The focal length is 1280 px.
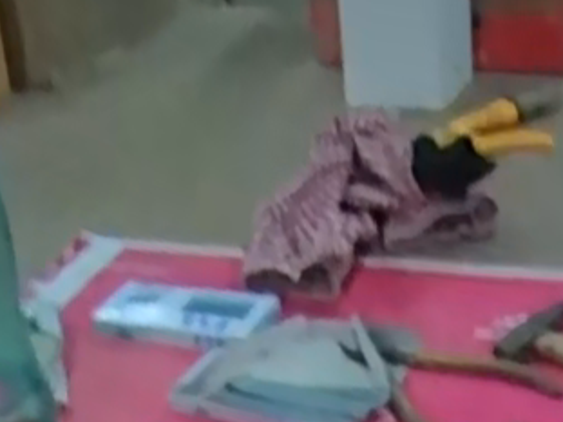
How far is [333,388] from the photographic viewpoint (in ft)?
2.61

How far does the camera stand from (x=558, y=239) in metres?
1.03

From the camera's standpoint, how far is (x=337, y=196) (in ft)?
3.34

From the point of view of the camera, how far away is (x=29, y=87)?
4.747 feet

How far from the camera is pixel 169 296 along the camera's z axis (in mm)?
935

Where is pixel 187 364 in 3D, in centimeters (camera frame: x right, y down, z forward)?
(-6.4, 10.5, 87.0)

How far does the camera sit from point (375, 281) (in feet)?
3.23

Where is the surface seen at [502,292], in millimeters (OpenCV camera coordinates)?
(165, 61, 944)

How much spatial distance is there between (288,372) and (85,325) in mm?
167

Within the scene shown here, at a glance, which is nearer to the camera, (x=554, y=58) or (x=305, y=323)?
(x=305, y=323)

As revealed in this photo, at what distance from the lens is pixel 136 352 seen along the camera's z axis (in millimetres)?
882

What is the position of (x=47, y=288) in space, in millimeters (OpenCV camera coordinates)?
(-179, 60, 1000)

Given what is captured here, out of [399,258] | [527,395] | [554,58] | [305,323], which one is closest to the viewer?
[527,395]

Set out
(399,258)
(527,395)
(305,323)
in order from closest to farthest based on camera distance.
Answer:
(527,395) → (305,323) → (399,258)

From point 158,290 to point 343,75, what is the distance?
2.163 feet

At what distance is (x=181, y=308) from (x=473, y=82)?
0.64 metres

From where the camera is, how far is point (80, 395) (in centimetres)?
84.2

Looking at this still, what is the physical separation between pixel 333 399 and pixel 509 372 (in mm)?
115

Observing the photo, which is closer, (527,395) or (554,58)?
(527,395)

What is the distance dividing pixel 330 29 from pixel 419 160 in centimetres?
64.3

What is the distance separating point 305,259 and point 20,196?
0.35m

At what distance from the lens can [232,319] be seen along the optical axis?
88.8cm
